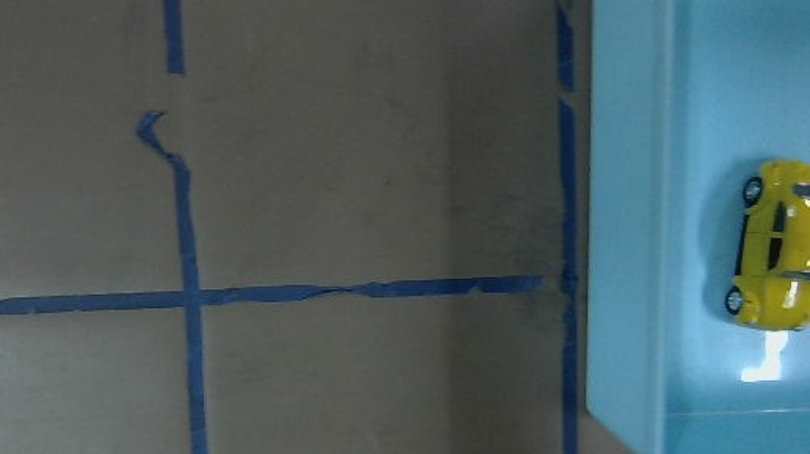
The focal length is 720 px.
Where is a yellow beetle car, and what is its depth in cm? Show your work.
Pixel: (770, 295)
Edges: (767, 163), (767, 329)
Apparent span = 329 - 163 = 166 px
Actual span ≈ 10.2 cm
Depth = focal length × actual span / apparent span = 720 × 10.2 / 166 = 44.2 cm
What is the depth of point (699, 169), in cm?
45.7
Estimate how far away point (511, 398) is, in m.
0.469
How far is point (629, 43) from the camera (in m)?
0.393
